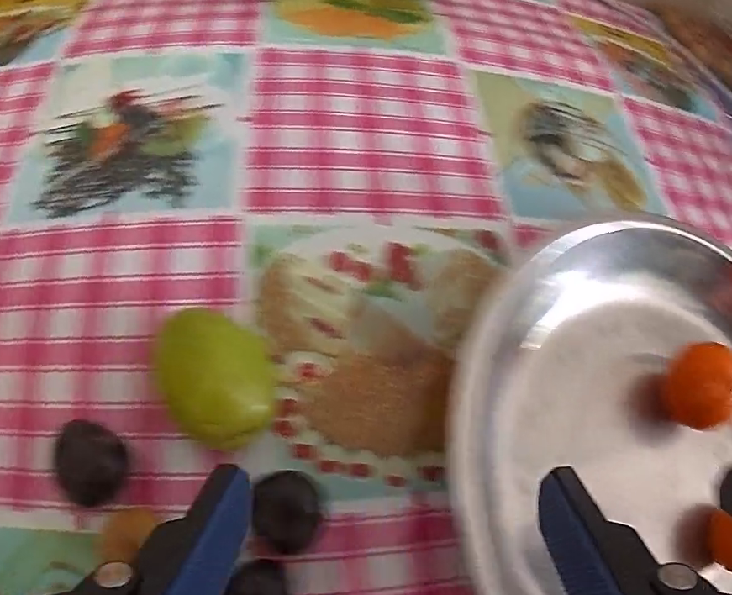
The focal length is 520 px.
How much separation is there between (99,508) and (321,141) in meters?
0.19

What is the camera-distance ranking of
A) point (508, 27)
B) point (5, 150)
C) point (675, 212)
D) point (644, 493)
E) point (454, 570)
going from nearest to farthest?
point (454, 570) → point (644, 493) → point (5, 150) → point (675, 212) → point (508, 27)

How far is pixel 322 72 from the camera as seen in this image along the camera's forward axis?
267mm

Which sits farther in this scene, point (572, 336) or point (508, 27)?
point (508, 27)

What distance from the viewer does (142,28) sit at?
26.8 centimetres

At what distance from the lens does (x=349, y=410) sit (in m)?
0.18

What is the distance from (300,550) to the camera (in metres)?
0.15

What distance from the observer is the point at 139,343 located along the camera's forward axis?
0.598 feet

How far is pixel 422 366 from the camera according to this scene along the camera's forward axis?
0.20m

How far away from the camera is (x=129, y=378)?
176 millimetres

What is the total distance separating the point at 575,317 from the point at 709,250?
86 millimetres

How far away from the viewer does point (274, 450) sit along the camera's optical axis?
17.3 cm

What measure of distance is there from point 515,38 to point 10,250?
0.33 meters

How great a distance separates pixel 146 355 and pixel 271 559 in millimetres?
87

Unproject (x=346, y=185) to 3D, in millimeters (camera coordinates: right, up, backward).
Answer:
(-9, 51, -233)

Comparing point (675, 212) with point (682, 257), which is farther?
point (675, 212)

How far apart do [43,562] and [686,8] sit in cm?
67.2

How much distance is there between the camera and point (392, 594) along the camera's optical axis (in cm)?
15.4

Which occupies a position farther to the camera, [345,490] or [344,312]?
[344,312]

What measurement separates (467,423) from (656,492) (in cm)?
10.8

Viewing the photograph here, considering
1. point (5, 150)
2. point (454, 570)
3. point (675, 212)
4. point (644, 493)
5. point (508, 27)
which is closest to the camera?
point (454, 570)

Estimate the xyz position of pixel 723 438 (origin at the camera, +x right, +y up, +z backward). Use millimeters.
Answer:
(176, -67, -203)

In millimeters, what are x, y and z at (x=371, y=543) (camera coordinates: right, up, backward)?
(1, -84, -162)
